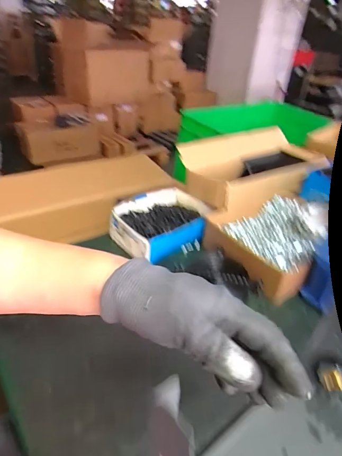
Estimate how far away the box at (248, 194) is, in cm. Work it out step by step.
Opposite edges: (185, 183), (325, 158)
Real span ≈ 28.9 cm
Apparent span = √((325 - 185)² + (183 - 158)²) = 142 px
Focal length ≈ 320 px
Distance = focal length × real span / apparent span = 320 × 28.9 / 142 = 65.1 cm
